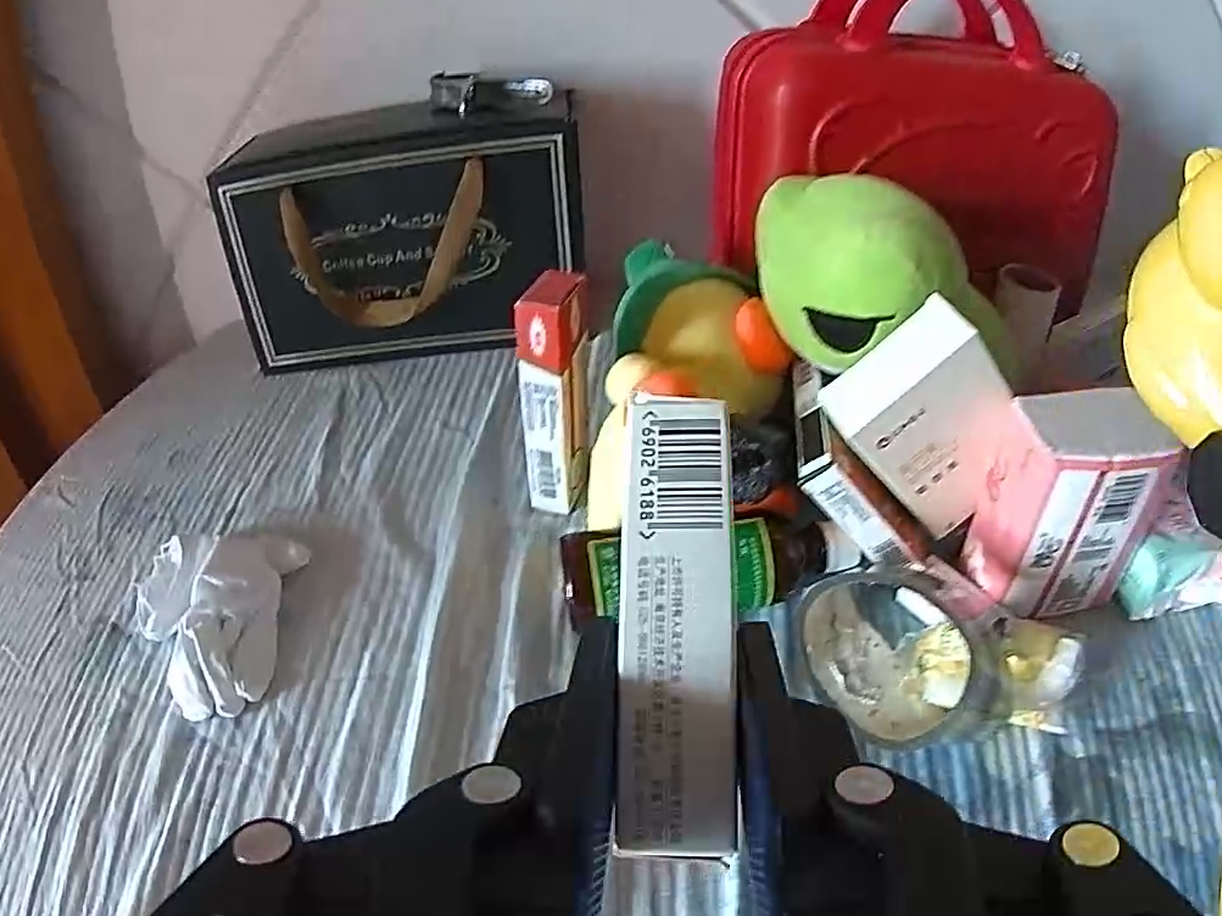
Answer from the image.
The physical width of the slim white carton at (675, 603) comes out to 1.7 cm.
In the real scene, the slim white carton at (675, 603) and the striped cloth at (63, 725) are separated by 40.3 cm, point to point.
In camera coordinates, the striped cloth at (63, 725) has a depth of 29.1 cm.
